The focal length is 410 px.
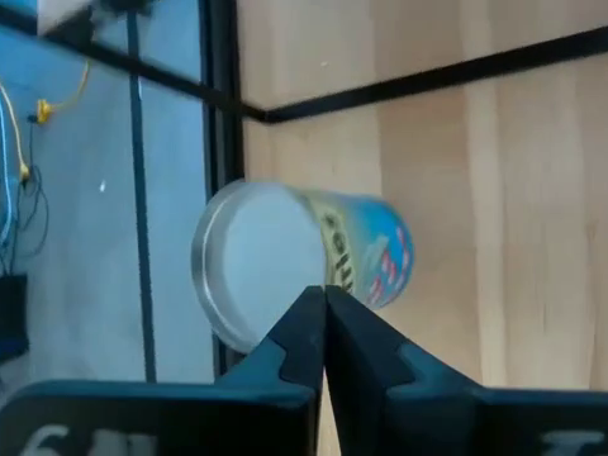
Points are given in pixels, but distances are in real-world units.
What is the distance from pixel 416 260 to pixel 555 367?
8.0 cm

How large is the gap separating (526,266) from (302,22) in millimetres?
197

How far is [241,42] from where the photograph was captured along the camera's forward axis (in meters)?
0.293

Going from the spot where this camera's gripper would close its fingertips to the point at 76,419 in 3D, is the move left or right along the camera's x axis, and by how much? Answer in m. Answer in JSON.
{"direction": "left", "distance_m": 0.025}

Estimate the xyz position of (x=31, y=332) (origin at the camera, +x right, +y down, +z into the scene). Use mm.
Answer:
(-1523, 583, 2184)

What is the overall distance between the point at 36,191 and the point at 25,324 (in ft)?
2.449

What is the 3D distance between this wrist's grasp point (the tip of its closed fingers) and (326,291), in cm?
1.0

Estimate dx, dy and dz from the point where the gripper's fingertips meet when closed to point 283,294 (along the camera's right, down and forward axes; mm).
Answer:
(-13, 5, 49)

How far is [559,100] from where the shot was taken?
192mm

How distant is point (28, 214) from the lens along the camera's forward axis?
220.2 centimetres

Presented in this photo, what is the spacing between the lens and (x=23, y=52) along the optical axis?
223.8 cm

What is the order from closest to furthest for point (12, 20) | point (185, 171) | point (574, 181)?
point (12, 20) → point (574, 181) → point (185, 171)

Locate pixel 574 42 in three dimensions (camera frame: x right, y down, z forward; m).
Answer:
(0.120, -0.082, 0.187)

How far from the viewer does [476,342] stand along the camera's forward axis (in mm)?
210

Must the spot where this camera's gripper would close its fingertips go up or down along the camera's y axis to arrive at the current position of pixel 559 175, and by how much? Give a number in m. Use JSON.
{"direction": "up", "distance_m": 0.044}

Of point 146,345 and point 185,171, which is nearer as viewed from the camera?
point 185,171

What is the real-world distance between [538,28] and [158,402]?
22.9 centimetres

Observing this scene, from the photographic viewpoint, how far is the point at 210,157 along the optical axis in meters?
0.283

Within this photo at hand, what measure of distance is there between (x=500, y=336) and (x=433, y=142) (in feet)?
0.340

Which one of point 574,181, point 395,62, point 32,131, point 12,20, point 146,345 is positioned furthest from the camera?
point 32,131

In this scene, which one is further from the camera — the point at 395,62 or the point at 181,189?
the point at 181,189

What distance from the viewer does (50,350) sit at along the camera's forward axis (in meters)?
2.073

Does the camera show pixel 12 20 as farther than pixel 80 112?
No

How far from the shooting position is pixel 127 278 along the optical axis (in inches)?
67.72

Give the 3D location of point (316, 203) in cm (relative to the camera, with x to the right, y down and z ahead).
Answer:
(0.4, -1.0, 16.1)

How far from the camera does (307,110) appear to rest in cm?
26.2

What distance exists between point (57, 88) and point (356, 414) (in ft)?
8.062
